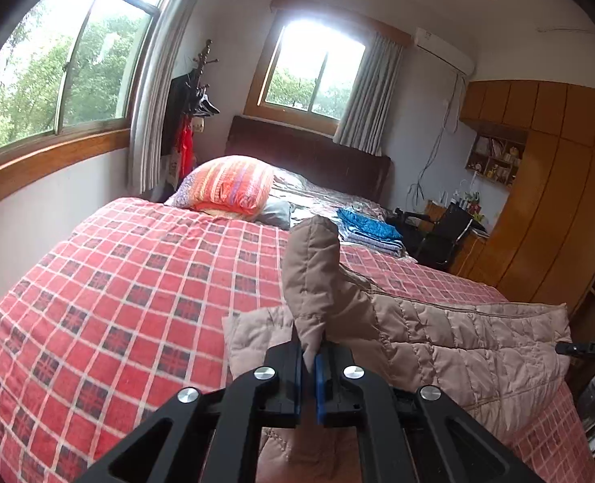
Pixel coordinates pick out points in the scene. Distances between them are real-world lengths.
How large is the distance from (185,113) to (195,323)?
7.061 feet

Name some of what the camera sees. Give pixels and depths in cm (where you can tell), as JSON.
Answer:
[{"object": "red plaid cover", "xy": [138, 293], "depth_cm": 35.3}, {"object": "orange striped pillow", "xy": [231, 188], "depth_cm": 131.7}, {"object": "tan quilted jacket", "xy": [461, 341]}, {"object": "wooden wardrobe", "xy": [558, 212]}, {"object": "dark headboard", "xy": [307, 159], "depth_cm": 261.9}, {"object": "black chair", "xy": [441, 236], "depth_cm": 217.4}]

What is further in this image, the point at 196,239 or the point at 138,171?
the point at 138,171

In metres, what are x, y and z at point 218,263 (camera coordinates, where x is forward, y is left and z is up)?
(0.492, 0.163, -0.043)

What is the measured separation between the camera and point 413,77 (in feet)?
7.346

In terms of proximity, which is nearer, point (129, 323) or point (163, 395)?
point (163, 395)

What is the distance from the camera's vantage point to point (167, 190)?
203.5cm

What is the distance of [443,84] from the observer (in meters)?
2.231

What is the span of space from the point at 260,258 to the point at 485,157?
124.96 inches

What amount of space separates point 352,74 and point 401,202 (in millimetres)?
1675

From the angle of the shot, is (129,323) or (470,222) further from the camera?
(470,222)

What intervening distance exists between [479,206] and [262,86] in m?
2.987

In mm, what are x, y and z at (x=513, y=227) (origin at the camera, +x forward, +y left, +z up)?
(1473, -1772, 160)

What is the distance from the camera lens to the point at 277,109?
8.125ft

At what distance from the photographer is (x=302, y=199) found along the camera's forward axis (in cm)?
208.3

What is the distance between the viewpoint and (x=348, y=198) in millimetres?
2498

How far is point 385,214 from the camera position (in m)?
2.611

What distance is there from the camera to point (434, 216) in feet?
8.638
